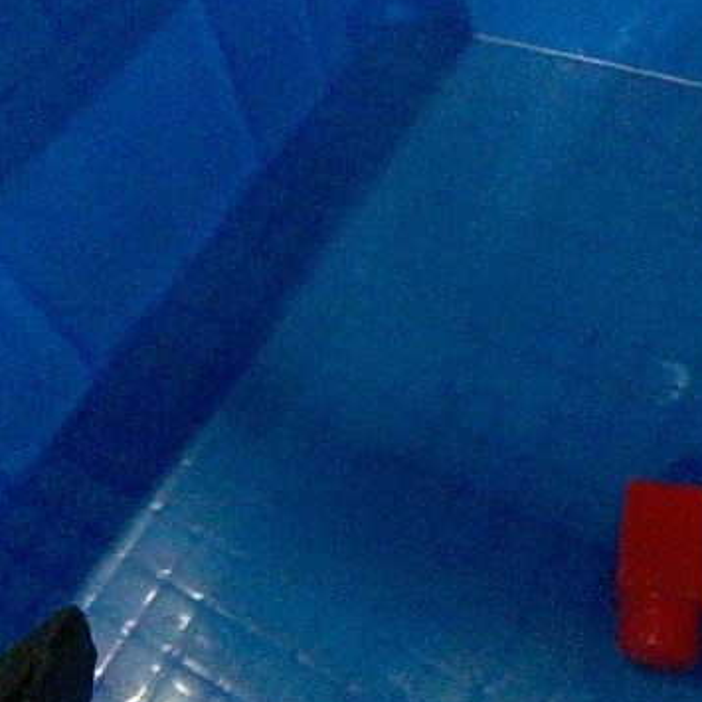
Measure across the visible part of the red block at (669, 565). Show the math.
Physical span ≈ 6.1 cm
Endpoints: (663, 671), (675, 484)
Span in the image = √((675 − 663)² + (671 − 484)²) = 187 px
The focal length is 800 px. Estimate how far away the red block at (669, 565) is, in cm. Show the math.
Distance from the camera = focal length × physical span / span in the image = 800 × 6.1 / 187 = 26.1 cm
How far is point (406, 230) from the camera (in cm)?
38.7
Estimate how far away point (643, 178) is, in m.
0.376
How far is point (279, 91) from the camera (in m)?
0.394
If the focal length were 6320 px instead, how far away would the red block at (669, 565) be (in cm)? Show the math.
Distance from the camera = focal length × physical span / span in the image = 6320 × 6.1 / 187 = 206.2 cm
